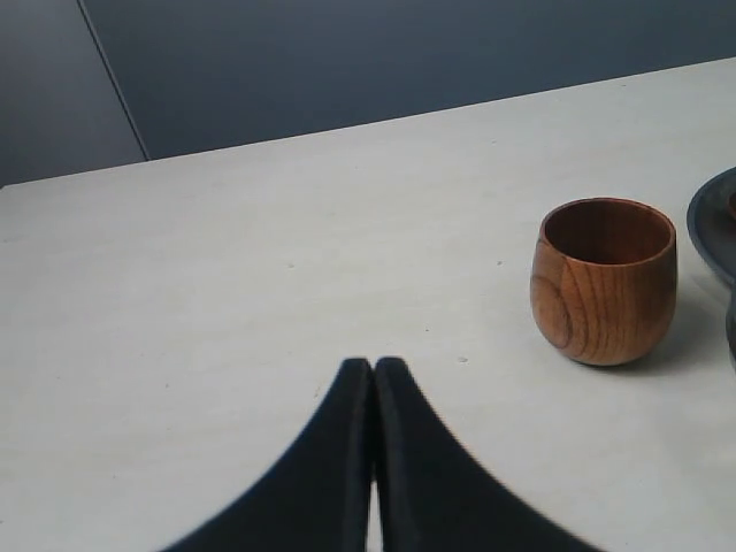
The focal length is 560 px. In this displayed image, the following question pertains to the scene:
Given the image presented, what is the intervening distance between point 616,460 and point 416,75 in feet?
2.500

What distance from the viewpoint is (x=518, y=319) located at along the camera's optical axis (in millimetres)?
368

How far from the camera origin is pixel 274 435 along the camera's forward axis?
0.324 m

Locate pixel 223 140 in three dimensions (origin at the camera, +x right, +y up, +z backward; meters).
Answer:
(-0.250, 0.193, -0.998)

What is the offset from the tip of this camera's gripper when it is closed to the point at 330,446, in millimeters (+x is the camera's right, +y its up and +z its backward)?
(-7, 3, 38)

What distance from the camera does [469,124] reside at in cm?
63.2

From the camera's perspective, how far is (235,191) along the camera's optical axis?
58.6 centimetres

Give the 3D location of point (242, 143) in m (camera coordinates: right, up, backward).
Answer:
(-0.218, 0.189, -0.998)

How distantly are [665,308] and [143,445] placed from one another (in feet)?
0.975

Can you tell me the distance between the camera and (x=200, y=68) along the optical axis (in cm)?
92.3

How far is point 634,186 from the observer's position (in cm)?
47.5

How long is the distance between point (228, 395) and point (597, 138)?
1.383ft

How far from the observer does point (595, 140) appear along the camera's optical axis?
0.552 m

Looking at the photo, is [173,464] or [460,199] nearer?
[173,464]

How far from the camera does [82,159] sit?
1.051 metres

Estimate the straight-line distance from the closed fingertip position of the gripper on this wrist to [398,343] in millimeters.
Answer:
250

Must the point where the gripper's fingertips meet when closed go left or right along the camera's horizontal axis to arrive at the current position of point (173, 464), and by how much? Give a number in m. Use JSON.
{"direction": "left", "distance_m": 0.109}

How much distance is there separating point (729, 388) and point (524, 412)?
0.352 feet

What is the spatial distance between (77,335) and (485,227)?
325mm

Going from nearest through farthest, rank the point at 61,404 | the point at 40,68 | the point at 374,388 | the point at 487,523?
1. the point at 487,523
2. the point at 374,388
3. the point at 61,404
4. the point at 40,68

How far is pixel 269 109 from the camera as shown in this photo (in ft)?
3.165

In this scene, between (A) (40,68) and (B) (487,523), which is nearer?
(B) (487,523)

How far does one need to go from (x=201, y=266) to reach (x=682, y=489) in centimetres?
37.0

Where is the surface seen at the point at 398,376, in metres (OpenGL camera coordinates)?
(0.006, -0.023, -0.105)

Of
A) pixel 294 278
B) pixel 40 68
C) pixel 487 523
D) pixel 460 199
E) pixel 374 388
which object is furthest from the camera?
pixel 40 68

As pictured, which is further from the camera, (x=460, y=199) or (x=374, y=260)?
(x=460, y=199)

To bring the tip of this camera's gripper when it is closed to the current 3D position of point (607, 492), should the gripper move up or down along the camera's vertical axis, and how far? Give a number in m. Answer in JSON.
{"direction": "down", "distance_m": 0.081}
